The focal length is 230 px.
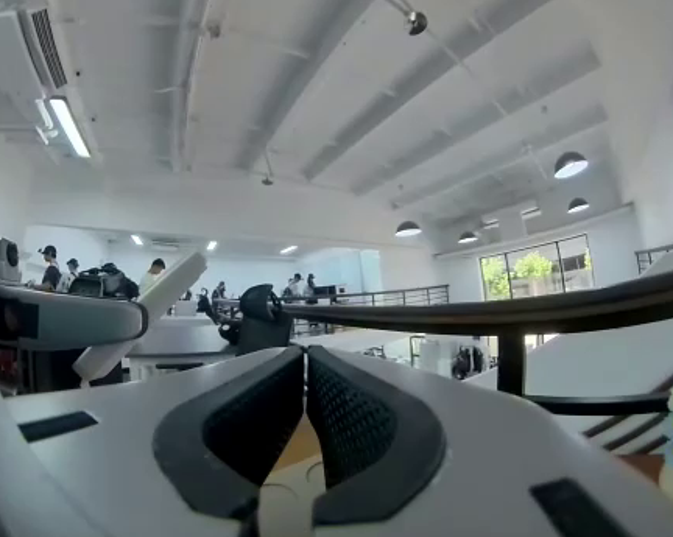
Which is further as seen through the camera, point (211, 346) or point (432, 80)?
point (432, 80)

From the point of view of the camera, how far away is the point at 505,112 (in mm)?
2677

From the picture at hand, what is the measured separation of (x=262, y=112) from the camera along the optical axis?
291.2cm

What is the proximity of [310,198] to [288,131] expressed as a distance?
208.4 cm

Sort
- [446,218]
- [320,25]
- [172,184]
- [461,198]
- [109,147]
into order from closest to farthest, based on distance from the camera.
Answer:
[320,25] < [109,147] < [172,184] < [461,198] < [446,218]

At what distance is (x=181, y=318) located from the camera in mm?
3007

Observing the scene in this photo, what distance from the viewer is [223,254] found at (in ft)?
19.07

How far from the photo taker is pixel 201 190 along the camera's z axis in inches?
157.39

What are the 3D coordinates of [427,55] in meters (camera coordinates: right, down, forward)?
(1.295, -2.688, 2.256)

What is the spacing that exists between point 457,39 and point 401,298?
6008 millimetres

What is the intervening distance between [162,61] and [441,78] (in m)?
3.54

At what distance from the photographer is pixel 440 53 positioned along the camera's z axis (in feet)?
7.31

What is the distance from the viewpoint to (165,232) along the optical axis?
3.66 meters

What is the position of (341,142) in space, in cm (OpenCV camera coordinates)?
(14.7, -234.2, 401.1)

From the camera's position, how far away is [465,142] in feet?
13.06

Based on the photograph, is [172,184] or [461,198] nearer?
[172,184]

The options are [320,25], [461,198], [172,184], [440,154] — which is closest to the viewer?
[320,25]

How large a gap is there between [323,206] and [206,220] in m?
2.70

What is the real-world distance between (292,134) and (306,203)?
181.5cm

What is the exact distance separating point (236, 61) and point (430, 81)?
8.446 ft

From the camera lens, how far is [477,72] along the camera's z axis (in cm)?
244.0

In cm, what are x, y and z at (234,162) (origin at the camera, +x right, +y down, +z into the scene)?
(-199.0, -206.0, 403.0)

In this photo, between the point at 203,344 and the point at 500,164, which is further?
the point at 500,164
